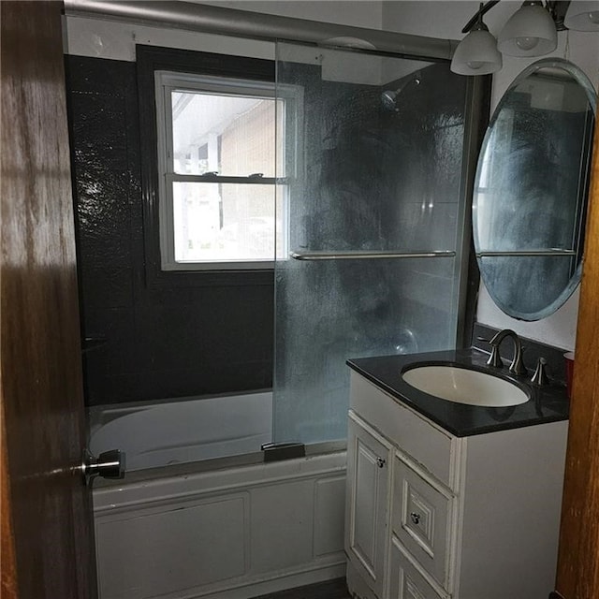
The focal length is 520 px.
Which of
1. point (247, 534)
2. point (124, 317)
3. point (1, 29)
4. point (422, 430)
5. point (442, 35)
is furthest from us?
point (124, 317)

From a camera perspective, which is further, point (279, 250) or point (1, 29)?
point (279, 250)

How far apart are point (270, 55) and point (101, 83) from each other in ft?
2.77

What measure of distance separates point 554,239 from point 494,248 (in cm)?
26

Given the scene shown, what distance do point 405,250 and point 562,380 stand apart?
0.77 m

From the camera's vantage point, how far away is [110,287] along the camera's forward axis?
2.61m

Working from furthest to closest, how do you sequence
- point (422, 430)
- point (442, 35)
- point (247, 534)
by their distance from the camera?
point (442, 35) → point (247, 534) → point (422, 430)

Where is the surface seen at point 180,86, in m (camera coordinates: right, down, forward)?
(-0.59, -1.06, 2.60)

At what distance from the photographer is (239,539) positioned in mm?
1873

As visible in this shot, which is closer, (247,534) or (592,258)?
(592,258)

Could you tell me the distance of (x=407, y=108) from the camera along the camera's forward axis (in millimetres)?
2049

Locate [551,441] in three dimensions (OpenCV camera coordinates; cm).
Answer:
(66, 37, 137)

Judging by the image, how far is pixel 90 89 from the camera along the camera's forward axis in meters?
2.42

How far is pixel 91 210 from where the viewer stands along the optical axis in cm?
253

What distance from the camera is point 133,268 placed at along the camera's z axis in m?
2.62

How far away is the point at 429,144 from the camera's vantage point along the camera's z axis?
6.83 ft

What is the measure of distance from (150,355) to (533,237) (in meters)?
1.91

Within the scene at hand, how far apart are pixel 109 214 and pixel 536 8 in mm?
1968

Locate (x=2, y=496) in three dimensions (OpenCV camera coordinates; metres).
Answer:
(-0.24, 0.16, 0.43)

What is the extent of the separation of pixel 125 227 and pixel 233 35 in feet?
3.92

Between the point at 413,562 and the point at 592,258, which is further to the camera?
the point at 413,562

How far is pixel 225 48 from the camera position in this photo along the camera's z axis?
2.60 metres

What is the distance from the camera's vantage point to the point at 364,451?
174cm
